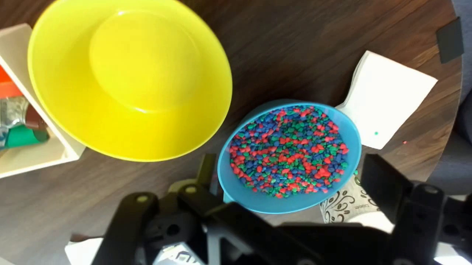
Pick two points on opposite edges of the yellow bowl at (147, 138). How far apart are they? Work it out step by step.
True span ≈ 17.9 cm
Edges: (31, 81), (232, 81)
Apparent span = 232 − 31 = 201 px
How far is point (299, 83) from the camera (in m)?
0.338
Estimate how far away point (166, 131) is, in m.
0.319
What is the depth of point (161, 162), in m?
0.388
